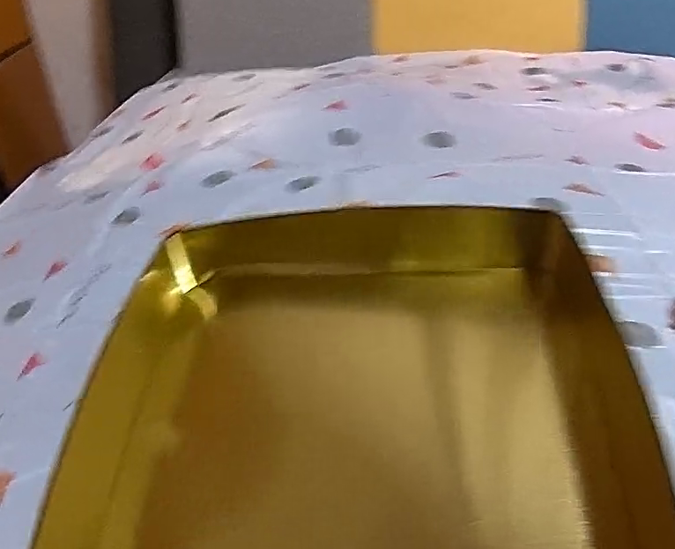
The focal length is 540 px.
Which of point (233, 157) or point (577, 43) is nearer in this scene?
point (233, 157)

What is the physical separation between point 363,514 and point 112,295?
0.940 feet

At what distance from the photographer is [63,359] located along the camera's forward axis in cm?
36.9

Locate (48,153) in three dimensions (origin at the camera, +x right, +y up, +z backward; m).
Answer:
(-0.790, 0.381, -1.337)

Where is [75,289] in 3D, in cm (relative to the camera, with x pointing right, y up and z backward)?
(-23.0, -0.1, -44.0)

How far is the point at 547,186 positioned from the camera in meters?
0.495

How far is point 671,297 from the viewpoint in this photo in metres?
0.356

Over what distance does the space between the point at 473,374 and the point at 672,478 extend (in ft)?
0.464

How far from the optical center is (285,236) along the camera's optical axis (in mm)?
388

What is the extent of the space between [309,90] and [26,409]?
0.531 m

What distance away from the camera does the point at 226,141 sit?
24.33 inches

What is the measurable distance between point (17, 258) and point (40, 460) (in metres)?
0.303

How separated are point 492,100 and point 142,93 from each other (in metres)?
0.589

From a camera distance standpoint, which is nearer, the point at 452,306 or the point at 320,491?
the point at 320,491

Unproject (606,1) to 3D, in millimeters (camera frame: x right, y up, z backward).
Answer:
(478, 562, -857)

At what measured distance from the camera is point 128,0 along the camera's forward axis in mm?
1043

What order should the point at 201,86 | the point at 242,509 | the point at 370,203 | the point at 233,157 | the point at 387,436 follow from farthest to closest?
the point at 201,86
the point at 233,157
the point at 370,203
the point at 387,436
the point at 242,509

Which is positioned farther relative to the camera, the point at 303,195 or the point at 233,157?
the point at 233,157

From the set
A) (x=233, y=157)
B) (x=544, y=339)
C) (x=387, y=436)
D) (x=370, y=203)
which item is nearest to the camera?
(x=387, y=436)

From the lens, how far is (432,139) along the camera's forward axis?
604 millimetres

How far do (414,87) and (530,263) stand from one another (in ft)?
1.338

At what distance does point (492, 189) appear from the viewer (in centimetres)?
49.0

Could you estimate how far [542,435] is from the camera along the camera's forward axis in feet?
0.870
